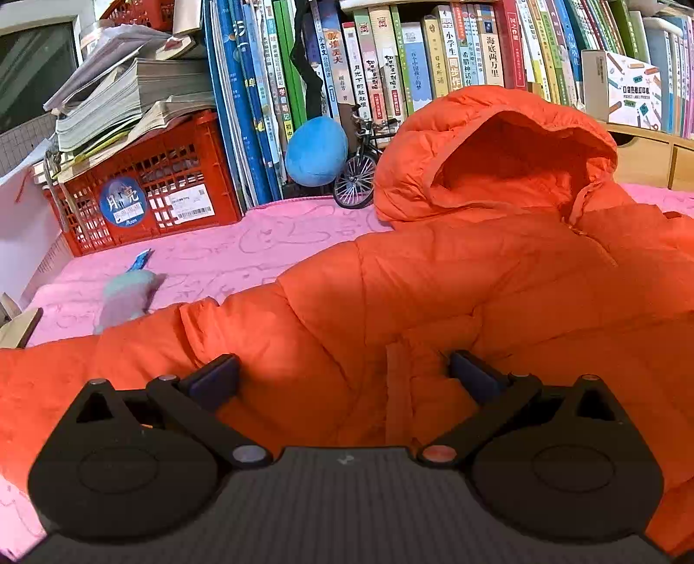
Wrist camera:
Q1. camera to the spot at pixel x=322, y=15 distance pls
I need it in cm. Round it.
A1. 27 centimetres.

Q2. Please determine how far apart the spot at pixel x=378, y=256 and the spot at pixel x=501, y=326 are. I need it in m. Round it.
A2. 0.07 metres.

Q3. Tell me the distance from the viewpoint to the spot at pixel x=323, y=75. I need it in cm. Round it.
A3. 31 centimetres.

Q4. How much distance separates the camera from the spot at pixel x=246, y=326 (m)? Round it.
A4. 0.14 metres.

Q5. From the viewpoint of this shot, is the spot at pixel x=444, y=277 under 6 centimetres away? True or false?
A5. False.

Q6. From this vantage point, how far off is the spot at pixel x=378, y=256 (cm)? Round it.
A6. 15 centimetres.

